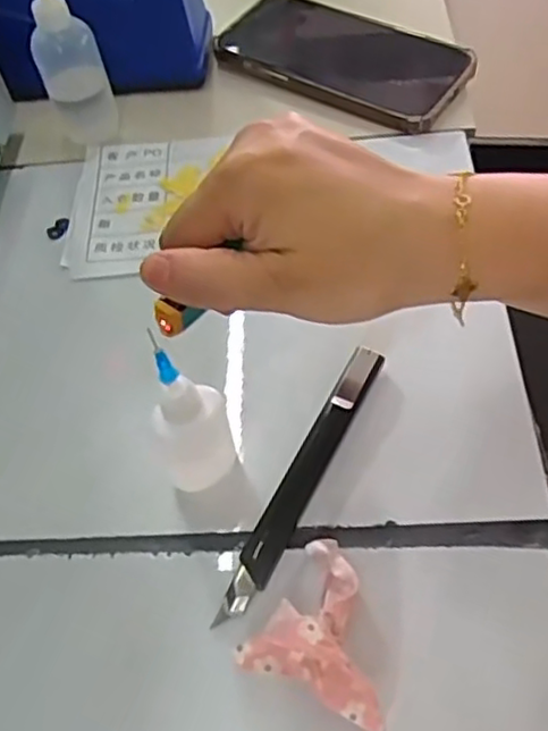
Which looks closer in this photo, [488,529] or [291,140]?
[291,140]

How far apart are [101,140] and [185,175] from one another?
70mm

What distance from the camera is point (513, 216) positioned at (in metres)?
0.26

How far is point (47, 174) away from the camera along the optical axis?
0.46 metres

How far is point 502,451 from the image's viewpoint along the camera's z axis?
0.33 metres

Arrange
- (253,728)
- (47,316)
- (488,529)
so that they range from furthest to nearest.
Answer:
(47,316) → (488,529) → (253,728)

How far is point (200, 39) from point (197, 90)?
0.03m

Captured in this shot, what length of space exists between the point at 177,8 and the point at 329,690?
39.7 centimetres

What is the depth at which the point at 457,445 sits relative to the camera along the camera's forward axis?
0.34 meters

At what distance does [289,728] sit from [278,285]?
167 millimetres

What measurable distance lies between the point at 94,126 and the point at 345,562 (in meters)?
0.33

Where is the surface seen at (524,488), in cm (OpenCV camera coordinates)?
(10.9, 5.3, 32.3)

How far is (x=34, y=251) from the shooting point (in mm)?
429

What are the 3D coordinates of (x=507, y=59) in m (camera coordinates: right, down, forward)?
(0.563, -0.737, 1.776)

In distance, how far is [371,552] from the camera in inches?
12.25

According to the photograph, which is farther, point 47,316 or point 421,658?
point 47,316

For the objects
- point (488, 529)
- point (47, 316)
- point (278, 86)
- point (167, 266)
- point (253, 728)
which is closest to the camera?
point (167, 266)

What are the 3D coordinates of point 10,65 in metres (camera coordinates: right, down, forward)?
(-0.167, -0.190, 0.467)

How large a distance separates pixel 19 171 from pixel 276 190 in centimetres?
29.6

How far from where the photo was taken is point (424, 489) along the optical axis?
326 millimetres

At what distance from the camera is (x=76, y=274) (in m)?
0.41

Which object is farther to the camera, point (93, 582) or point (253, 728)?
point (93, 582)

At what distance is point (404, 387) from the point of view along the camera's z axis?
349 millimetres
